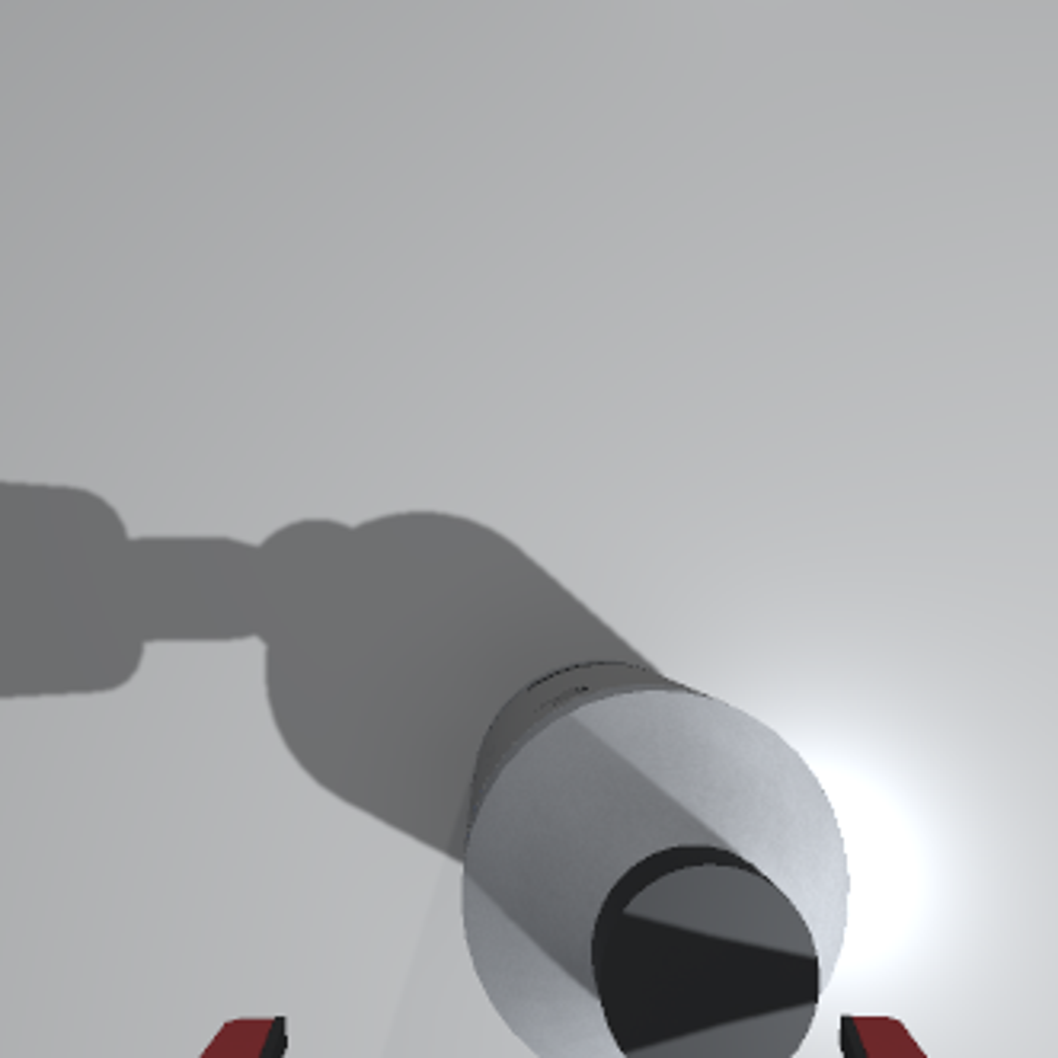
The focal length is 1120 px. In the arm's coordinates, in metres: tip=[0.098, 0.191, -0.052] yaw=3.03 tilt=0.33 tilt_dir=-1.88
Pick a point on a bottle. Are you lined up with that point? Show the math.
Bottle: pixel (676, 912)
Going straight down, the gripper lands at: (550, 947)
Error right in the image ≈ 0.016 m
Error up in the image ≈ 0.012 m
Image right, in the arm's axes = (cos(yaw), sin(yaw)) = (cos(3.03), sin(3.03)) = (-0.994, 0.111)
Image up, in the arm's axes = (-sin(yaw), cos(yaw)) = (-0.111, -0.994)
Move = error right * image right + error up * image up = 0.016 * (-0.994, 0.111) + 0.012 * (-0.111, -0.994) = (-0.017, -0.010) m
Goal = tip + move = (0.098, 0.191) + (-0.017, -0.010) = (0.081, 0.181) m
Length of the move = sqrt((-0.017)^2 + (-0.010)^2) = 0.01972 m
Lined up (within 0.02 m)? 0.01972 < 0.02, so yes
